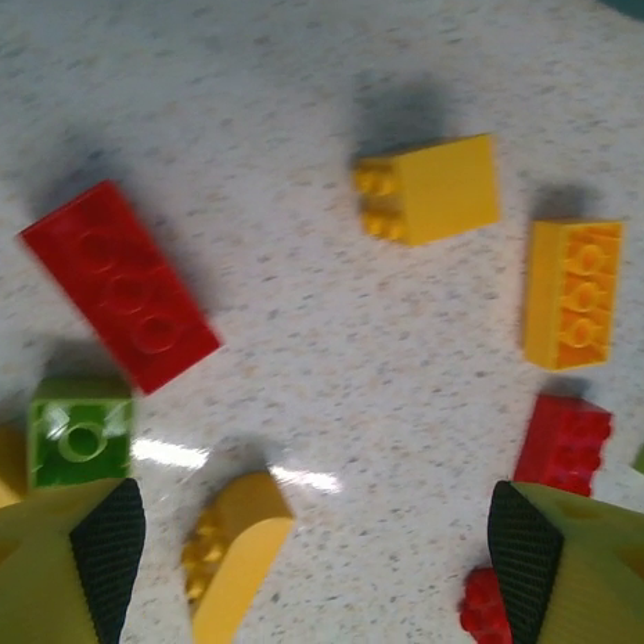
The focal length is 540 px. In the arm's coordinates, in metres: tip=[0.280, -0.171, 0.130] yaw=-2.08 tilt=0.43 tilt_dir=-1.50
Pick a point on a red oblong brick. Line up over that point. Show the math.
Red oblong brick: at (122, 284)
Going straight down, the gripper lands at: (216, 350)
Gap right in the image ≈ -0.027 m
Gap up in the image ≈ 0.024 m
Image right, in the arm's axes = (cos(yaw), sin(yaw)) = (cos(-2.08), sin(-2.08)) = (-0.487, -0.873)
Image up, in the arm's axes = (-sin(yaw), cos(yaw)) = (0.873, -0.487)
Move = gap right × image right + gap up × image up = -0.027 × (-0.487, -0.873) + 0.024 × (0.873, -0.487) = (0.034, 0.012) m
Target = tip + move = (0.280, -0.171) + (0.034, 0.012) = (0.314, -0.159) m
Length of the move = √(0.034² + 0.012²) = 0.036 m
Lined up to begin with (within 0.02 m)? 0.036 ≥ 0.02, so no
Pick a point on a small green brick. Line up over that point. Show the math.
Small green brick: at (82, 436)
Going straight down, the gripper lands at: (216, 350)
Gap right in the image ≈ -0.044 m
Gap up in the image ≈ -0.026 m
Image right, in the arm's axes = (cos(yaw), sin(yaw)) = (cos(-2.08), sin(-2.08)) = (-0.487, -0.873)
Image up, in the arm's axes = (-sin(yaw), cos(yaw)) = (0.873, -0.487)
Move = gap right × image right + gap up × image up = -0.044 × (-0.487, -0.873) + (-0.026) × (0.873, -0.487) = (-0.001, 0.051) m
Target = tip + move = (0.280, -0.171) + (-0.001, 0.051) = (0.279, -0.120) m
Length of the move = √((-0.001)² + 0.051²) = 0.051 m
Lined up to begin with (within 0.02 m)? 0.051 ≥ 0.02, so no
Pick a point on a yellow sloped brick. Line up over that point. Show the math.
Yellow sloped brick: at (234, 547)
Going straight down, the gripper lands at: (216, 350)
Gap right in the image ≈ 0.002 m
Gap up in the image ≈ -0.072 m
Image right, in the arm's axes = (cos(yaw), sin(yaw)) = (cos(-2.08), sin(-2.08)) = (-0.487, -0.873)
Image up, in the arm's axes = (-sin(yaw), cos(yaw)) = (0.873, -0.487)
Move = gap right × image right + gap up × image up = 0.002 × (-0.487, -0.873) + (-0.072) × (0.873, -0.487) = (-0.064, 0.033) m
Target = tip + move = (0.280, -0.171) + (-0.064, 0.033) = (0.216, -0.138) m
Length of the move = √((-0.064)² + 0.033²) = 0.072 m
Lined up to begin with (within 0.02 m)? 0.072 ≥ 0.02, so no
